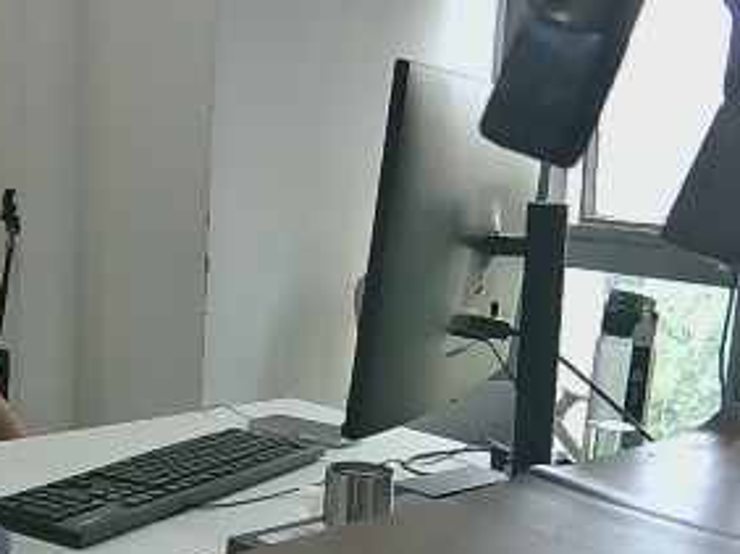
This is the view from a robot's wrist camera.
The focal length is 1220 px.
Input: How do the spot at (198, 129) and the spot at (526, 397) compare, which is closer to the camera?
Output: spot at (526, 397)
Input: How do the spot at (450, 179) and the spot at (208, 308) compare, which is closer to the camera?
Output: spot at (450, 179)
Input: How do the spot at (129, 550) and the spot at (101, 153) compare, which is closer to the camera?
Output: spot at (129, 550)
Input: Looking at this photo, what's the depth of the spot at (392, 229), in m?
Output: 1.01
